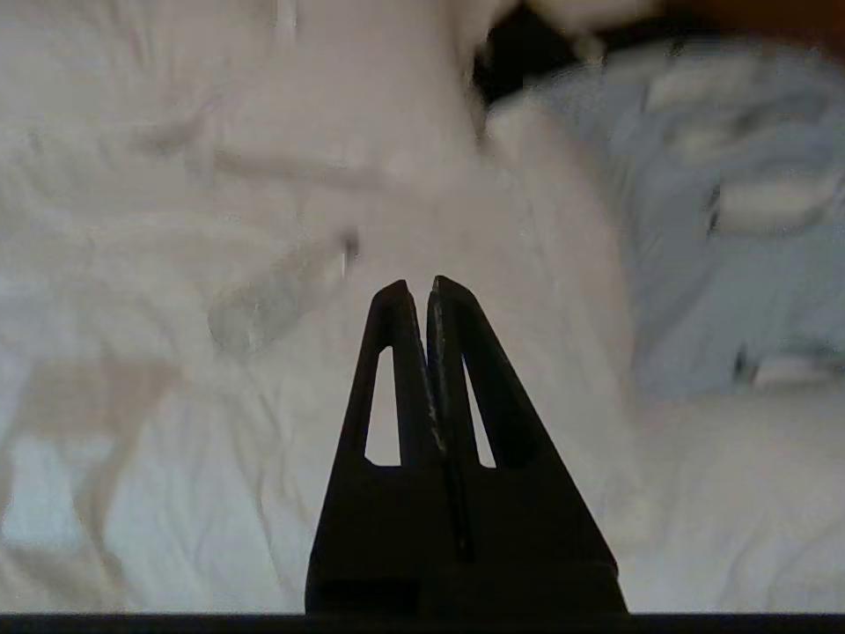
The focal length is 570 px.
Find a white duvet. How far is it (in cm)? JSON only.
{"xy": [75, 465], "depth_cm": 49.5}
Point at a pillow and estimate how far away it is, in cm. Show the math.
Position in the image: (352, 106)
Endpoints: (231, 94), (465, 94)
Span in pixels = 465 − 231 = 234 px
True span ≈ 35.9 cm
Distance from the camera = focal length × true span / span in pixels = 570 × 35.9 / 234 = 87.4 cm
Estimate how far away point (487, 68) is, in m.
1.075
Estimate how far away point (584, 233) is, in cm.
67.0
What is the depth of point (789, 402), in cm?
43.4
